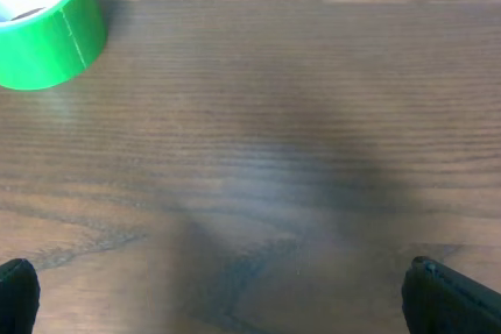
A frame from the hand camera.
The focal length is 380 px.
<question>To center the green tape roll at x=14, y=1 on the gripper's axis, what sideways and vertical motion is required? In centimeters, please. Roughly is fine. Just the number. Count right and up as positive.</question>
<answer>-14, 6</answer>
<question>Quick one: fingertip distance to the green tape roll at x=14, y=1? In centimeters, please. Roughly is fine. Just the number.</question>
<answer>26</answer>
